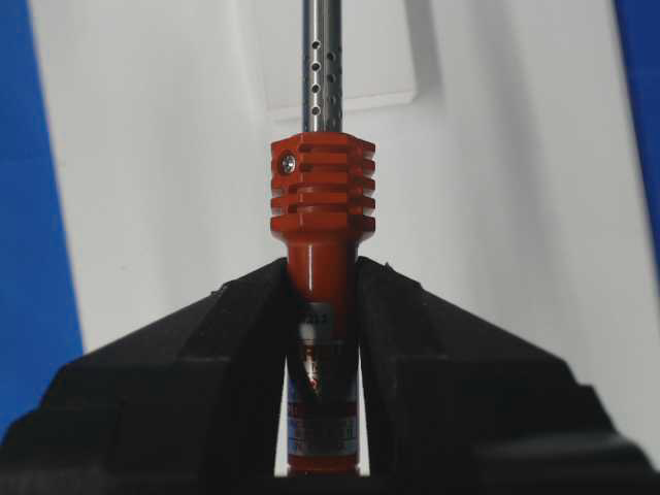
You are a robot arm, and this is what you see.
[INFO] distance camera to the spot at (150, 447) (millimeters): 67
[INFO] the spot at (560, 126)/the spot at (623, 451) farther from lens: spot at (560, 126)
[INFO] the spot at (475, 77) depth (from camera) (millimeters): 260
